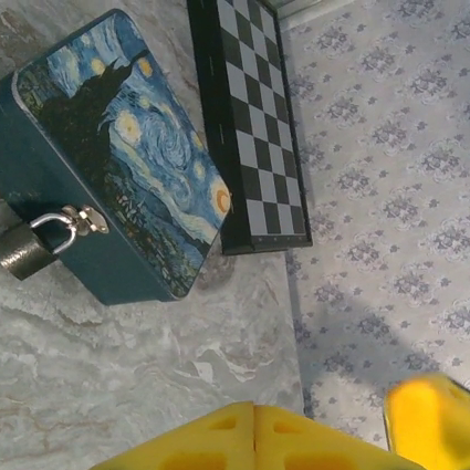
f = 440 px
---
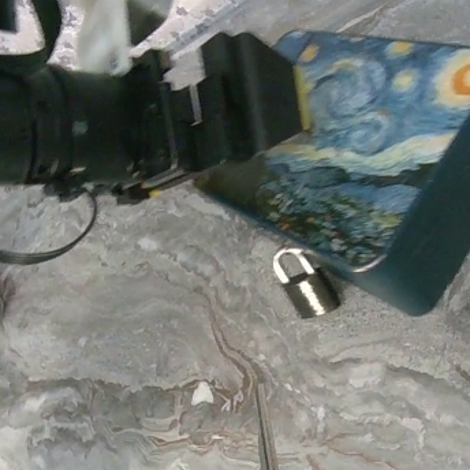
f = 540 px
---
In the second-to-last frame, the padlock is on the left.
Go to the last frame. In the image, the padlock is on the right.
